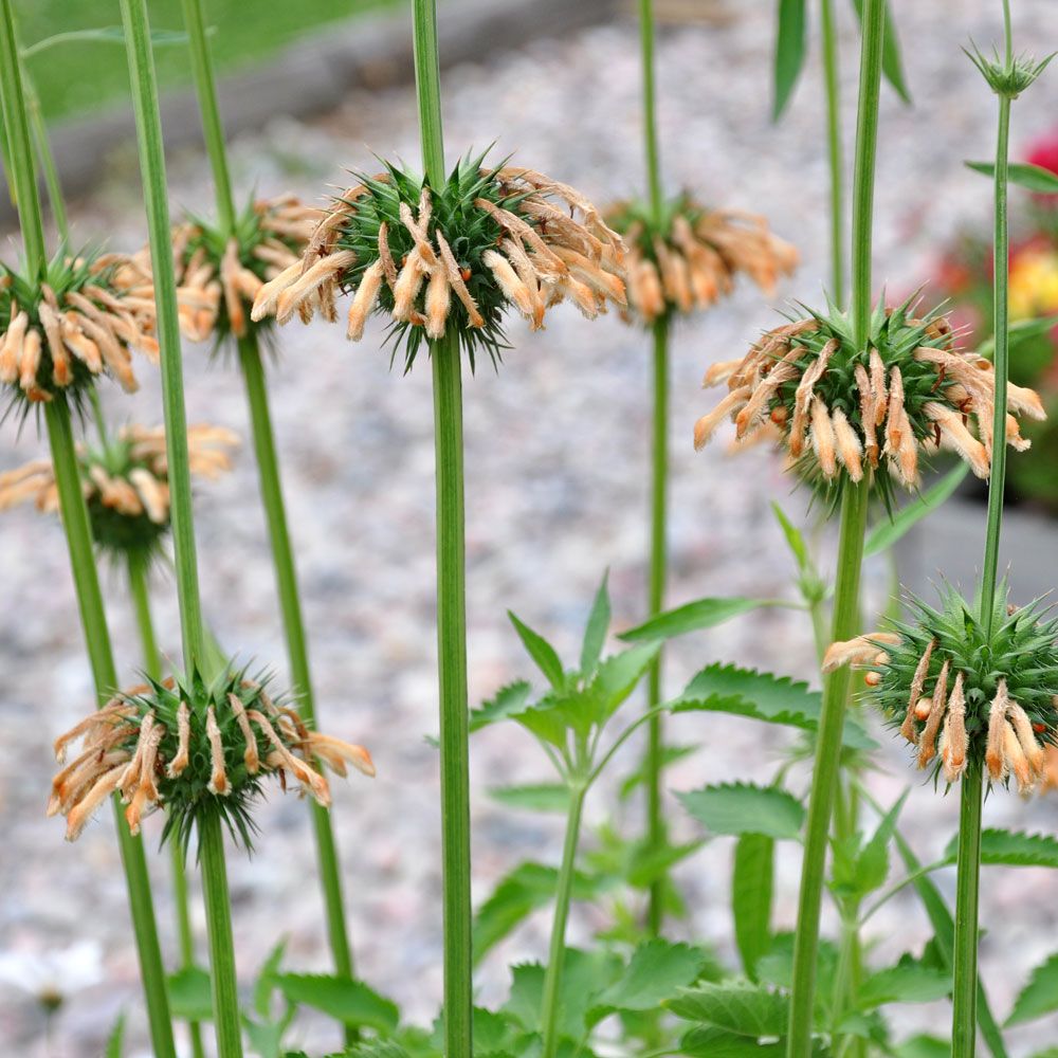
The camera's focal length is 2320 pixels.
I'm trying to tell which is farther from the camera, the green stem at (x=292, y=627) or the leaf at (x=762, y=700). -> the green stem
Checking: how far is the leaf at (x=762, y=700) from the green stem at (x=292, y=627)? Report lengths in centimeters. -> 19.3cm
